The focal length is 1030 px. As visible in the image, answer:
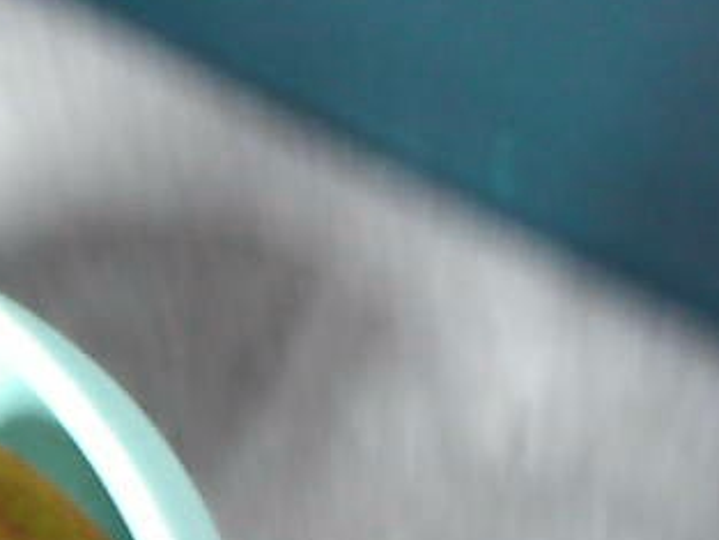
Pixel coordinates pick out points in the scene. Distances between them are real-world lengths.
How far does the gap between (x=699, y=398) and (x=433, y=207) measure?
51 millimetres

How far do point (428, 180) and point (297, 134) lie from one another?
0.95 inches

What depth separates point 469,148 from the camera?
0.170 metres

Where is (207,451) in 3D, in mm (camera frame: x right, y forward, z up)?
(-25, 169, -30)

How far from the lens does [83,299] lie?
0.574ft

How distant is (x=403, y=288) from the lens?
0.172 meters

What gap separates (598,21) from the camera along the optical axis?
173 millimetres

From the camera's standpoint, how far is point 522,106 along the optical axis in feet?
0.562

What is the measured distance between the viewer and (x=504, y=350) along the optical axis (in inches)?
6.64

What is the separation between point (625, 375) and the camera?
0.547 feet

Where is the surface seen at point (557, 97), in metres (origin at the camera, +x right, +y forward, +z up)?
(0.031, 0.171, 0.027)

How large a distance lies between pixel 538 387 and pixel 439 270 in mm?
24

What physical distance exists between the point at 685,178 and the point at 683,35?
2.3 cm

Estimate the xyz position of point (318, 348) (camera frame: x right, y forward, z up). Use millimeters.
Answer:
(-7, 171, -13)

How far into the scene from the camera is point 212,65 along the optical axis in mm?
176

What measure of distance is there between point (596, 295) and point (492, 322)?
0.64 inches

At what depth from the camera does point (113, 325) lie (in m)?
0.174

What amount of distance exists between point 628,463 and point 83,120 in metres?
0.107
